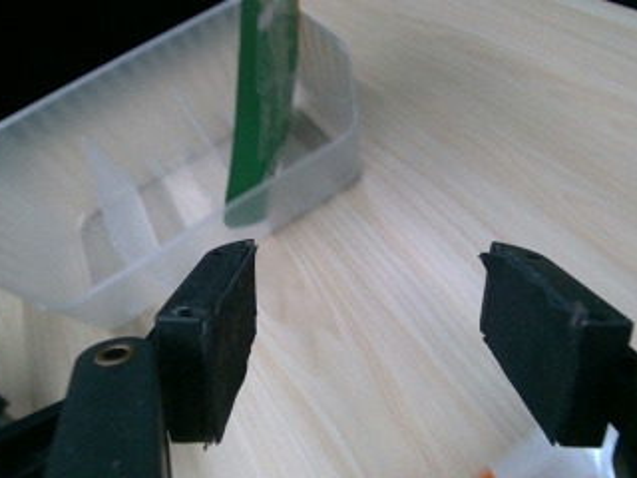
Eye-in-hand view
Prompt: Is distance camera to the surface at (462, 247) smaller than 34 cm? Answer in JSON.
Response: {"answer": true}

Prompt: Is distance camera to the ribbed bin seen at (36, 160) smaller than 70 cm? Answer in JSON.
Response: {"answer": true}

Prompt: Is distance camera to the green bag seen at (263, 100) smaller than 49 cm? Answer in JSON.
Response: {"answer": true}

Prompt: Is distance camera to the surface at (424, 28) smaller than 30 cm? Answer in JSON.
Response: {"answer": false}

